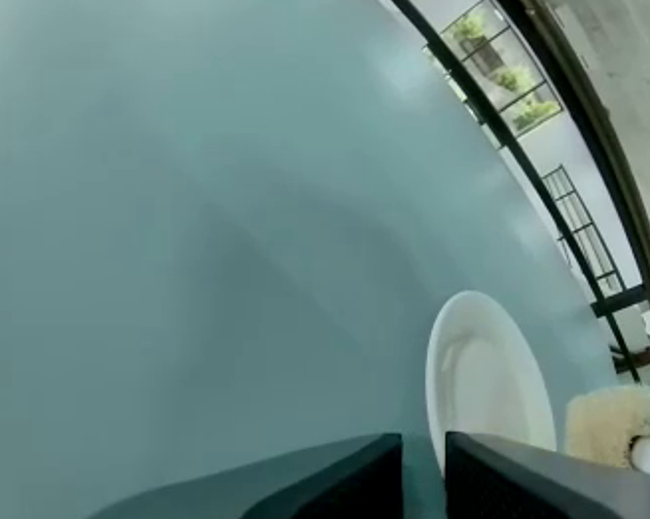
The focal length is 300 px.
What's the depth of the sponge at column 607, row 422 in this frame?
105 mm
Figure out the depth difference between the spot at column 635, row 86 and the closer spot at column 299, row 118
2528 mm
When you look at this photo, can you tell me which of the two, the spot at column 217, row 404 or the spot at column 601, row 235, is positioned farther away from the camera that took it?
the spot at column 601, row 235
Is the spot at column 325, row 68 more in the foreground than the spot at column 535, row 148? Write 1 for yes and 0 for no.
1
